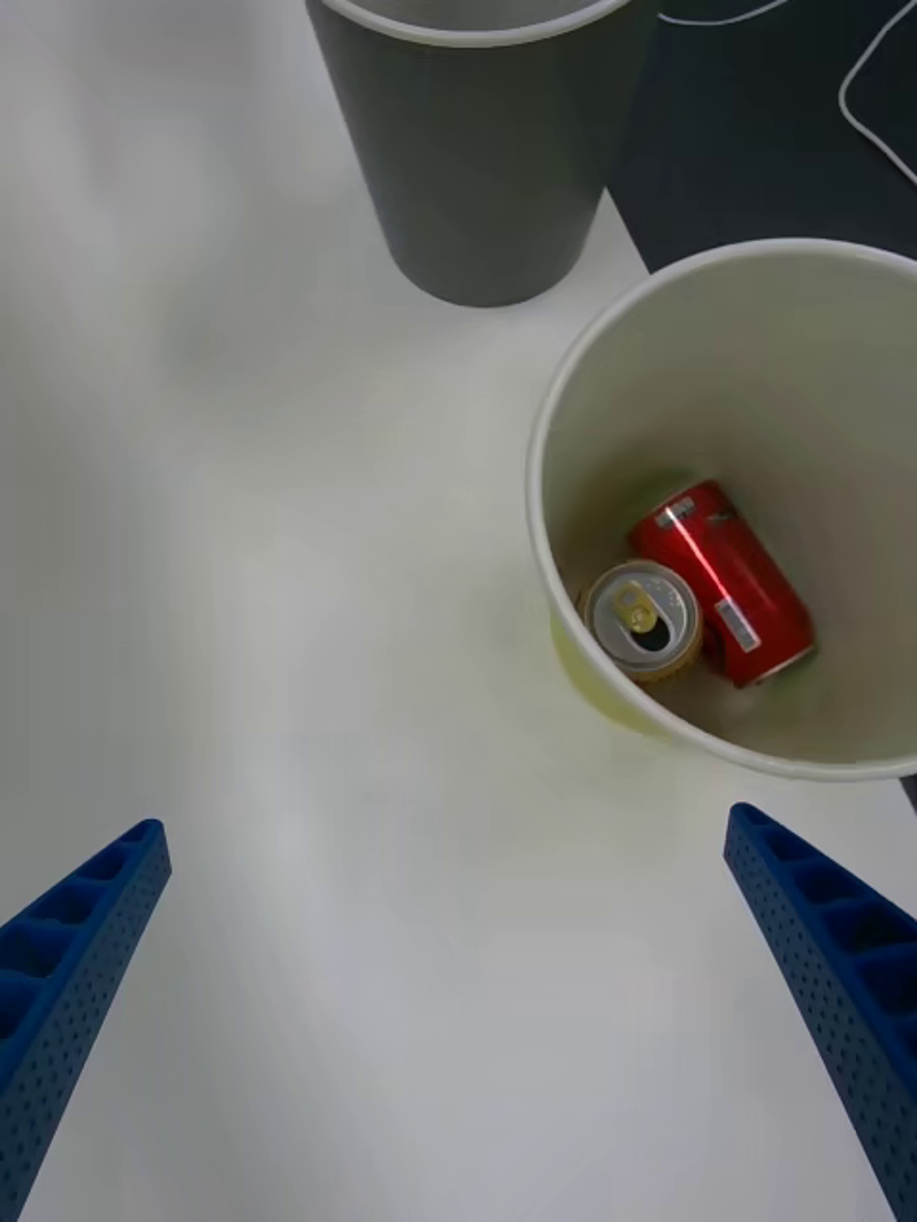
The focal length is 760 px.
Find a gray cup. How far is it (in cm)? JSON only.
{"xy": [472, 149], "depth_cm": 39.0}
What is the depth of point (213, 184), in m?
0.60
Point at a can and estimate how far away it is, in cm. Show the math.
Pixel: (749, 617)
Edges: (666, 500), (784, 669)
Size in pixels = √((784 - 666)² + (669 - 500)²) = 206 px
True size ≈ 11.8 cm
Depth = focal length · true size / size in pixels = 760 · 11.8 / 206 = 43.5 cm
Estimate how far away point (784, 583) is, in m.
0.44
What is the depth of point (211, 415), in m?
0.55
